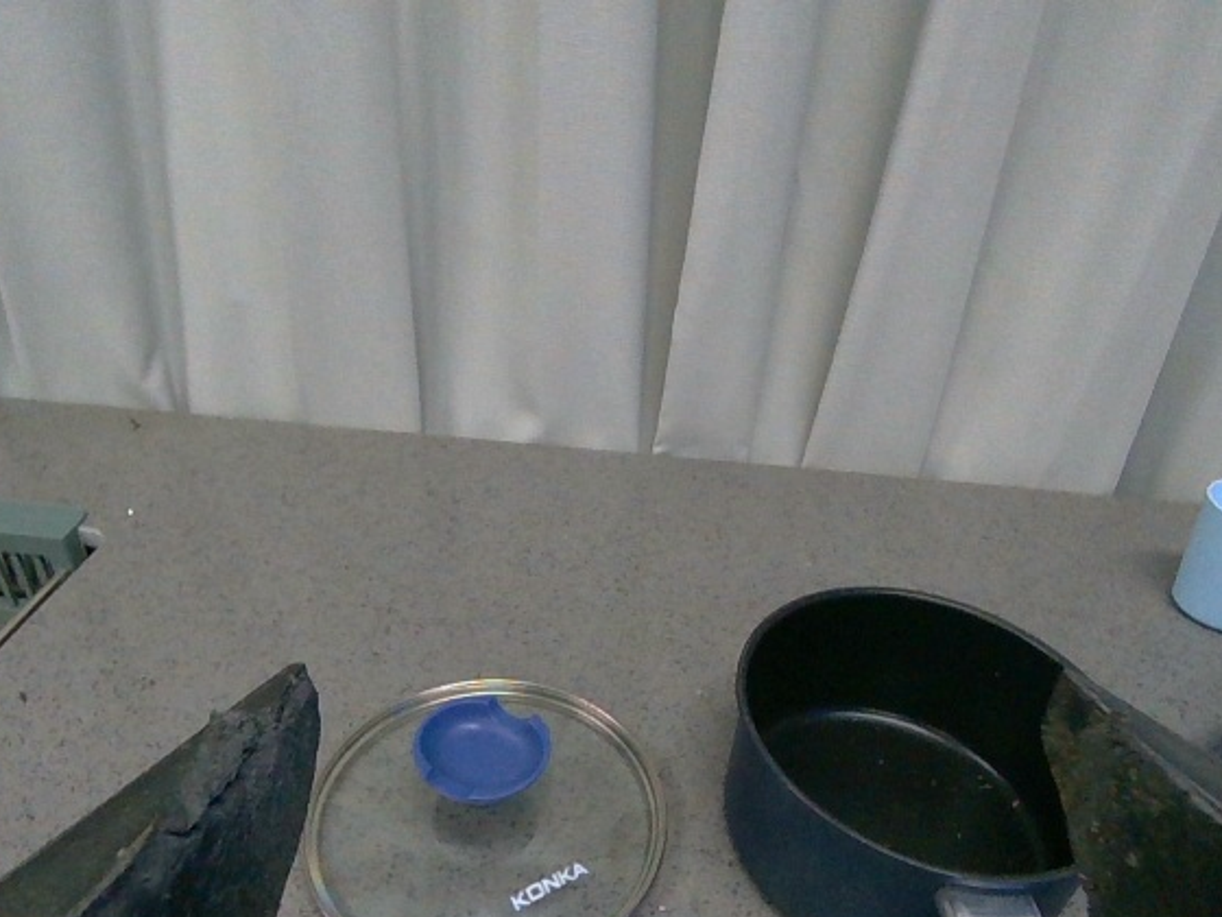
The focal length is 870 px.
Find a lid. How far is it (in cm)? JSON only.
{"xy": [487, 824], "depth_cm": 41.4}
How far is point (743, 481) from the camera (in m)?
0.708
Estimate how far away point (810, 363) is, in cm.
69.1
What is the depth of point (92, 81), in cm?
61.5
